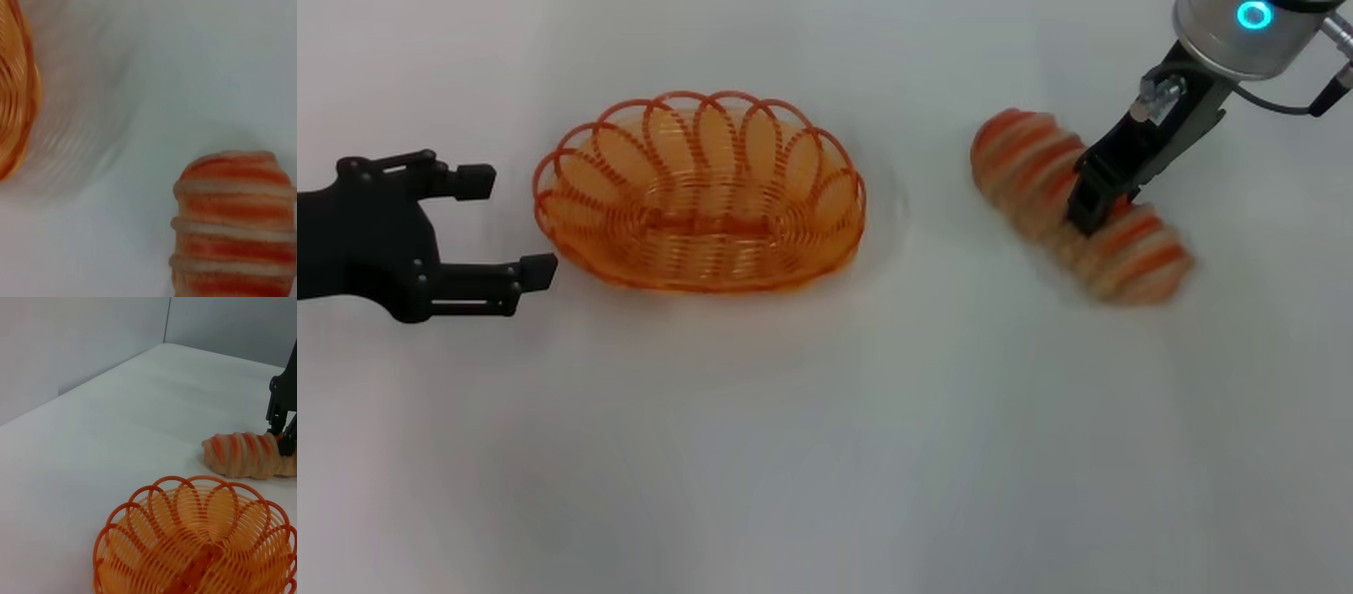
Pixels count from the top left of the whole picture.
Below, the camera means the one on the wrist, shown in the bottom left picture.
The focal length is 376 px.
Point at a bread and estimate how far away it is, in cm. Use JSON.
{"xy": [240, 454], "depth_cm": 39.1}
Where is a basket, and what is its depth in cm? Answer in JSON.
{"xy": [197, 545], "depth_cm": 30.4}
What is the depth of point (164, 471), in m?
0.414
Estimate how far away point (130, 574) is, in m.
0.279
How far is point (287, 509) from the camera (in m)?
0.375
